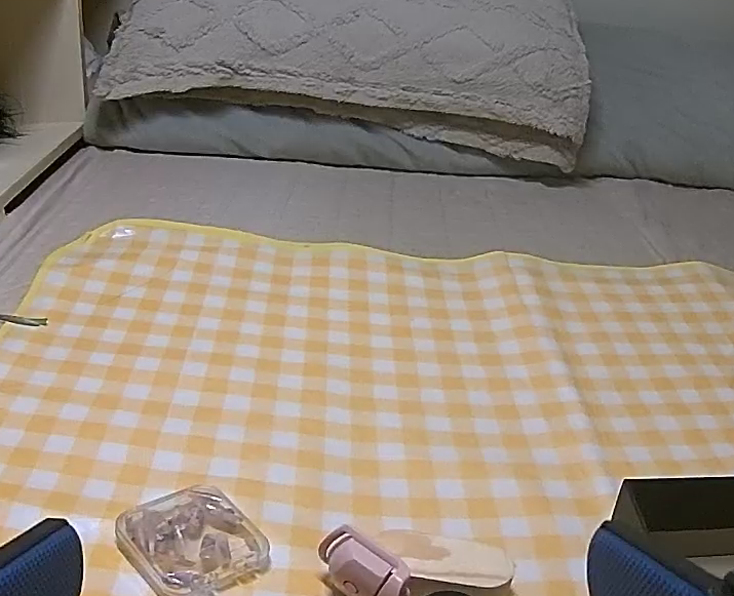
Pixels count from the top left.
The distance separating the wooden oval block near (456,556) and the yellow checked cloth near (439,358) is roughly 270 millimeters.
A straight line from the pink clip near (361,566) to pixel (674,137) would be 989 millimeters long.
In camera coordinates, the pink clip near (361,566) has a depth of 399 millimeters.
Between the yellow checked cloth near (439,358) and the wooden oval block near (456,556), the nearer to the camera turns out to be the wooden oval block.
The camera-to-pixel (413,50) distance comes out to 1045 millimeters.
